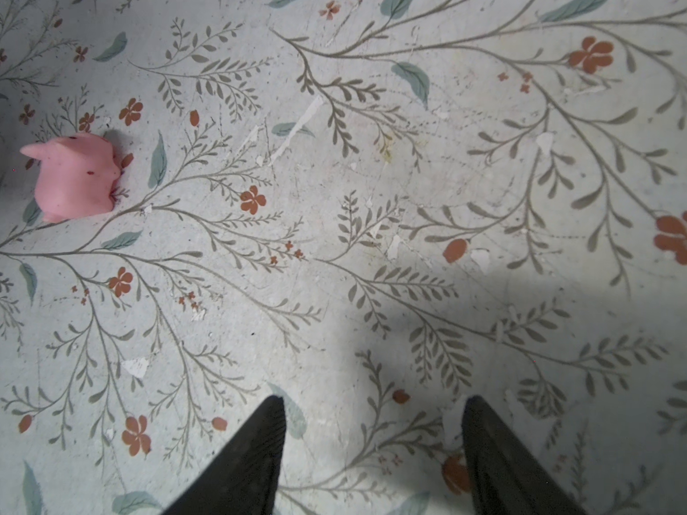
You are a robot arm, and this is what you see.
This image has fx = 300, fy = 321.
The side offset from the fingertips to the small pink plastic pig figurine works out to 6 inches to the left.
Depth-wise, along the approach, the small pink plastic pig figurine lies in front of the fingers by 4 inches.
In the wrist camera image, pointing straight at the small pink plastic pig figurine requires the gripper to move up.
